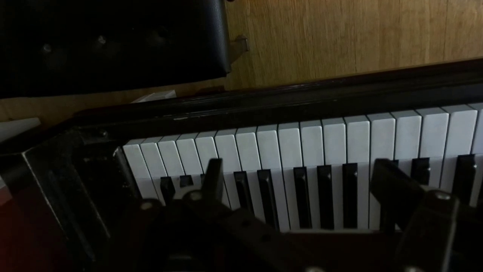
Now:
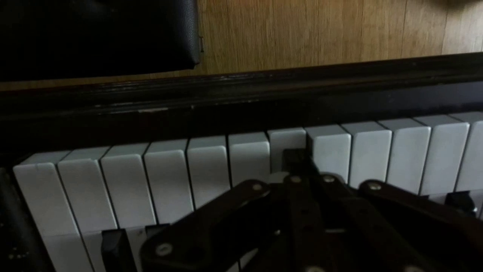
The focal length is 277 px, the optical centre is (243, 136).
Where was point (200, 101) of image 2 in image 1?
[203, 114]
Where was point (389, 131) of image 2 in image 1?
[297, 129]
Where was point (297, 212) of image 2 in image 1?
on the gripper
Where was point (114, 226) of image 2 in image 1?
[166, 175]
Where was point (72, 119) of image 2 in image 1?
[145, 124]
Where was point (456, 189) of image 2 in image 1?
[347, 162]
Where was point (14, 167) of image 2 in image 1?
[123, 146]
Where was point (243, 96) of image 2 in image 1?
[224, 110]
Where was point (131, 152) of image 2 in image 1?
[171, 139]
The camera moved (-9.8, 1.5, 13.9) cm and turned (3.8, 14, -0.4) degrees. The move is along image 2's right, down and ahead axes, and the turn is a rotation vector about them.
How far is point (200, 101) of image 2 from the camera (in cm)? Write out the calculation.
Same point in image 1: (203, 114)
Lens distortion: small
Corrected for the turn = (203, 114) rotated by (-3.8, -14, 0.4) degrees = (130, 131)
Shift in x = 130 − 200 = -70 px
Pixels from centre = 130 − 243 = -113 px
Depth = (focal length × move right − pixels from centre × move ahead) / shift = (277 × (-9.8) − (-113) × 13.9) / (-70) = (-2714.6 − (-1570.7)) / (-70) = -1143.9 / (-70) = 16.3 cm
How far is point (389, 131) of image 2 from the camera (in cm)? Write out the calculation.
Same point in image 1: (297, 129)
Lens distortion: small
Corrected for the turn = (297, 129) rotated by (-3.8, -14, 0.4) degrees = (229, 148)
Shift in x = 229 − 389 = -160 px
Pixels from centre = 229 − 243 = -14 px
Depth = (focal length × move right − pixels from centre × move ahead) / shift = (277 × (-9.8) − (-14) × 13.9) / (-160) = (-2714.6 − (-194.6)) / (-160) = -2520 / (-160) = 15.8 cm
